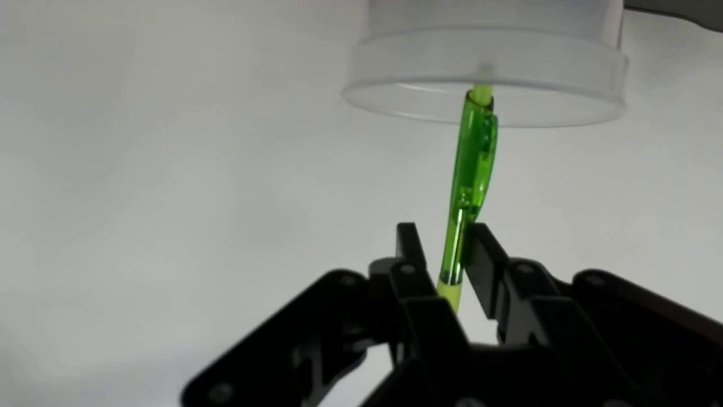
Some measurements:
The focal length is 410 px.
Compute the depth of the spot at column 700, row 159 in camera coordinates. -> roughly 41.2 cm
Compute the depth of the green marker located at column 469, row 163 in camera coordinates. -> roughly 16.3 cm
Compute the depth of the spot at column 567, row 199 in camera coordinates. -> roughly 41.1 cm
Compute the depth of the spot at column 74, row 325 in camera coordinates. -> roughly 39.4 cm
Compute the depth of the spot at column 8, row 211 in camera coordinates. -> roughly 37.0 cm
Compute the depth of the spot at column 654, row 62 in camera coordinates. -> roughly 38.7 cm
